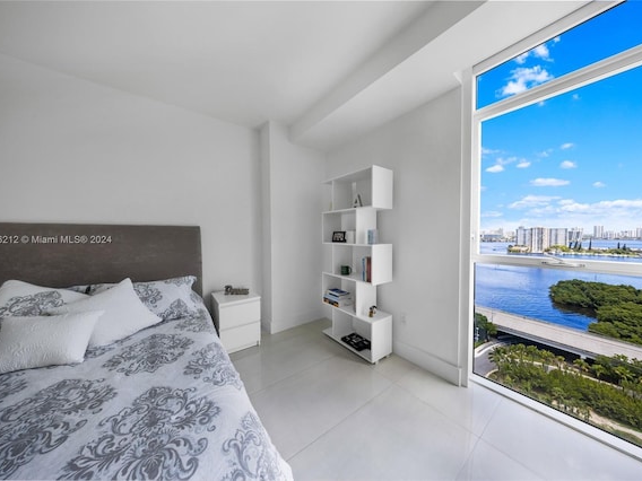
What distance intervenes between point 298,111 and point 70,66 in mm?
1914

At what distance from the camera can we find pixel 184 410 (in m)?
0.92

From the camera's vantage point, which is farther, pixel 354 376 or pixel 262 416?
pixel 354 376

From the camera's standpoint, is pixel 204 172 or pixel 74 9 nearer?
pixel 74 9

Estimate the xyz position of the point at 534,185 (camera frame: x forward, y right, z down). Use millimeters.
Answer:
(1576, 1509, -387)

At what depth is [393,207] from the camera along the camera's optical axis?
2.38 m

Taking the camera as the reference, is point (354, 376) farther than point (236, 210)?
No

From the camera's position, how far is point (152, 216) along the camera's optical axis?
242 centimetres

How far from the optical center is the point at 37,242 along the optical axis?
191cm

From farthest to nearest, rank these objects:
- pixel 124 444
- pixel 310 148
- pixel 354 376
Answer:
1. pixel 310 148
2. pixel 354 376
3. pixel 124 444

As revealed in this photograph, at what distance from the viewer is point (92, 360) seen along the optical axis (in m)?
1.35

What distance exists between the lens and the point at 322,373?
204 centimetres

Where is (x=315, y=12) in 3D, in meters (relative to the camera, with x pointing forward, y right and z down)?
(1.48, -0.03, -1.45)

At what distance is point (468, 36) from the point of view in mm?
1387

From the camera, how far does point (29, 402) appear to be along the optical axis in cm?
100

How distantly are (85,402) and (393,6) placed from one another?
2.59 m

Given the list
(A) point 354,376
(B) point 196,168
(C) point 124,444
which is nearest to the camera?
(C) point 124,444

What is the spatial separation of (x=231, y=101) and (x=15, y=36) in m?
1.41

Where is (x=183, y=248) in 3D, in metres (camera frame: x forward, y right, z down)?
(2.46, -1.42, 0.09)

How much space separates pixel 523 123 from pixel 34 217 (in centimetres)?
385

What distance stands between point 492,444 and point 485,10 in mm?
2447

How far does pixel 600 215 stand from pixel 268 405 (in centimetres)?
248

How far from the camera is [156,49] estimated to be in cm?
179
